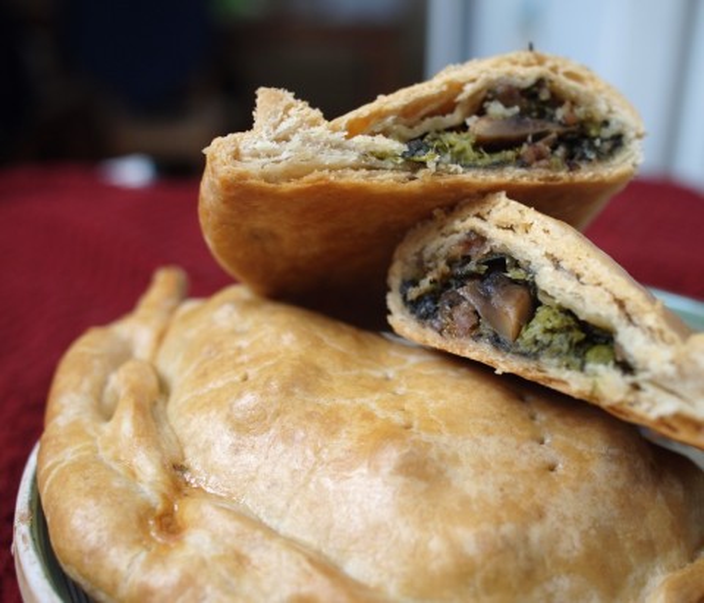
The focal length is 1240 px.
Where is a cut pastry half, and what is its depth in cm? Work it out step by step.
Location: (407, 166)
Endpoints: (204, 223), (631, 109)
Apparent size = √((631 − 204)² + (223 − 109)²) = 442 px
True size ≈ 10.0 cm
Depth = focal length × true size / apparent size = 1240 × 10.0 / 442 = 28.1 cm
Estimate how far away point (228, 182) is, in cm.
25.9
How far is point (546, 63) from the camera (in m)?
0.29
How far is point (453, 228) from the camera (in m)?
0.28
